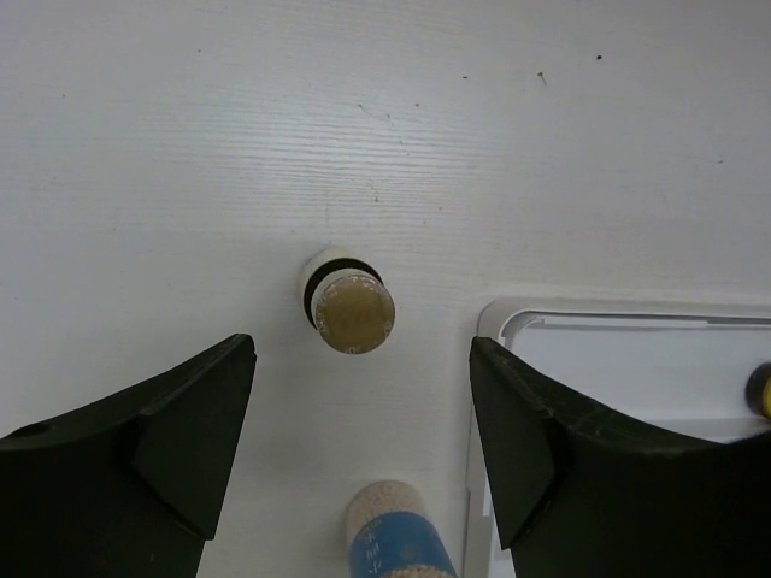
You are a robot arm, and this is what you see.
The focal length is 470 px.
measured fingertip distance to the upright brown bottle at (353, 316): 0.016 m.
side offset from the fingertips to the tray at (507, 316): 0.085 m to the right.
forward gap from the fingertips along the gripper's axis to the tray at (507, 316): 0.092 m.
